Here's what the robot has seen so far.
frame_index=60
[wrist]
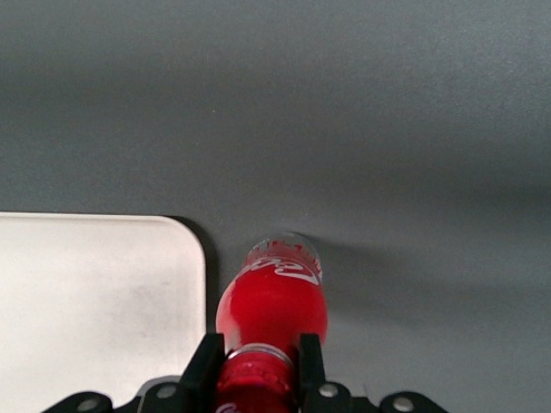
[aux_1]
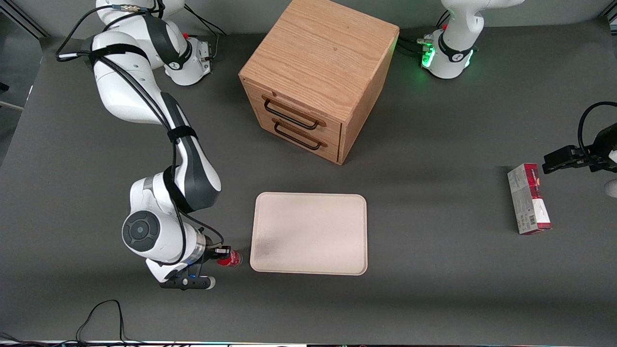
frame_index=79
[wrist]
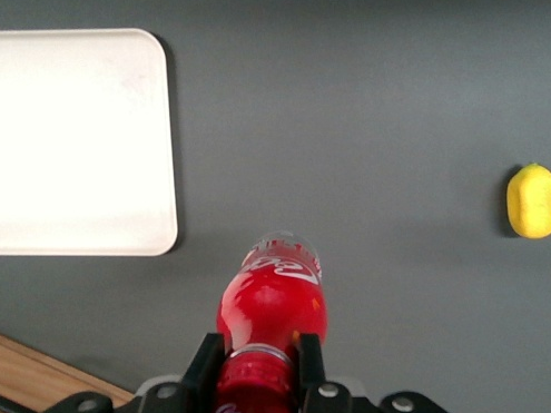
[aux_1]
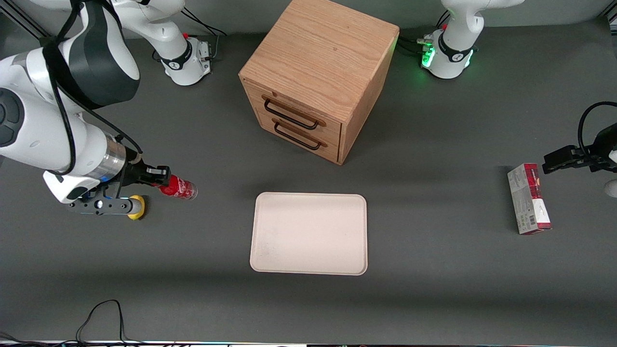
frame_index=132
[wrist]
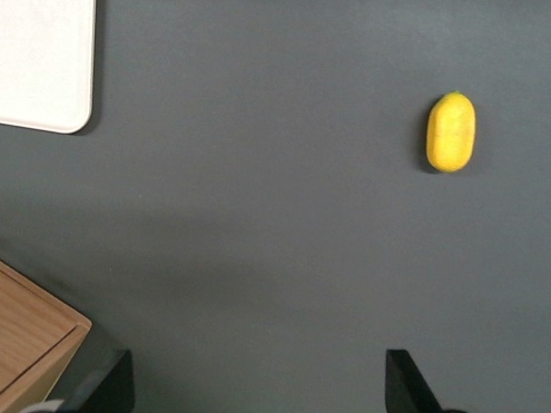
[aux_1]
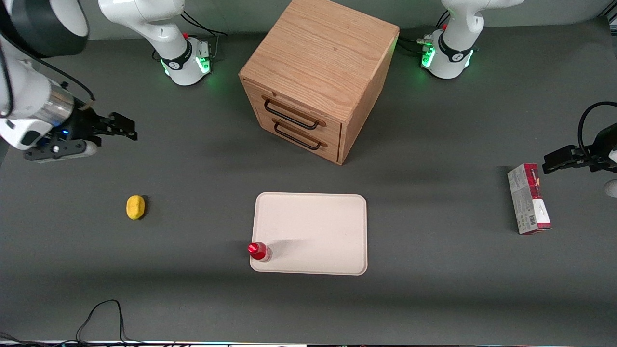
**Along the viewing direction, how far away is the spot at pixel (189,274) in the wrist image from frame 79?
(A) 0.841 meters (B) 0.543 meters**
B

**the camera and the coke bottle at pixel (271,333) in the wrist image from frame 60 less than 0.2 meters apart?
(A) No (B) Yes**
B

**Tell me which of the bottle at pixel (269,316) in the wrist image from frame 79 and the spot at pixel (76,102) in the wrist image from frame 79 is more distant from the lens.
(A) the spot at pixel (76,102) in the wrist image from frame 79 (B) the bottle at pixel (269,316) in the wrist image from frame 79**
A

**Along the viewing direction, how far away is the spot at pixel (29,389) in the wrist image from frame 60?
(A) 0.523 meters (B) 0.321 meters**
B

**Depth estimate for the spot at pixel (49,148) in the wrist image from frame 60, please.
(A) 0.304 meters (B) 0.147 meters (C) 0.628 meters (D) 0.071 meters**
A

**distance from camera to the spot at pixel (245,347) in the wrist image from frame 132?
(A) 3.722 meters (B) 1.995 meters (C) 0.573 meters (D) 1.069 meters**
C

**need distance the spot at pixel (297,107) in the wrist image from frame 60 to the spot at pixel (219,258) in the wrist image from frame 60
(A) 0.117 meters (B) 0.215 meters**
A

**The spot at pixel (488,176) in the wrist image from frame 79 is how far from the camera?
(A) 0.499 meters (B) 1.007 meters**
A

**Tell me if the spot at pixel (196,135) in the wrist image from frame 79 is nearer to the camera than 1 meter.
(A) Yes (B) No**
A

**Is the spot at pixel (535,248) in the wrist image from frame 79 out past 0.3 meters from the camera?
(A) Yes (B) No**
A

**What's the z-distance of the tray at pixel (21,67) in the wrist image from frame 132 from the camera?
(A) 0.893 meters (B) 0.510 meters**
B

